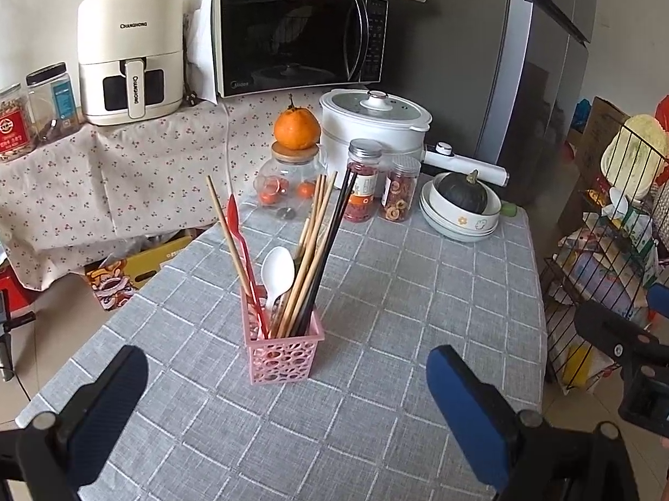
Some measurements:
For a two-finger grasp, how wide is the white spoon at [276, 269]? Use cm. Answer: 3.5
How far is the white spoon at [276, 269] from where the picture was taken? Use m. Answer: 0.345
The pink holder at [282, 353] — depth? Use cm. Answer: 32.7
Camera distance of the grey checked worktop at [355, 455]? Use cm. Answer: 30.8
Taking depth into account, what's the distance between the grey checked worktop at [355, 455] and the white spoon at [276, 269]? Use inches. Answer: 8.7
